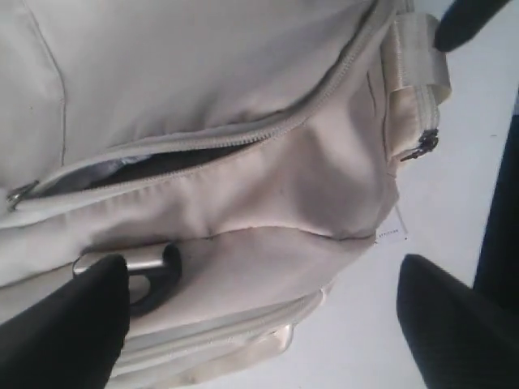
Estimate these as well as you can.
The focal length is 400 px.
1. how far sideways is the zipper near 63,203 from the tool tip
Laterally, the zipper near 63,203 lies away from the gripper tips by 8.7 cm to the left.
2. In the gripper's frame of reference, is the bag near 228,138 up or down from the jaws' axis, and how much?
In the wrist camera image, the vertical offset of the bag near 228,138 from the gripper's pointing line is 2.8 cm up.
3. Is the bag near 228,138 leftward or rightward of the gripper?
Measured against the claw, the bag near 228,138 lies left.
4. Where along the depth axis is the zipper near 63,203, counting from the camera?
The zipper near 63,203 appears at a camera distance of 17.6 cm.
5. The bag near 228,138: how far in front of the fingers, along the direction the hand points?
To be level with the bag near 228,138, the gripper must still advance 6.3 cm.
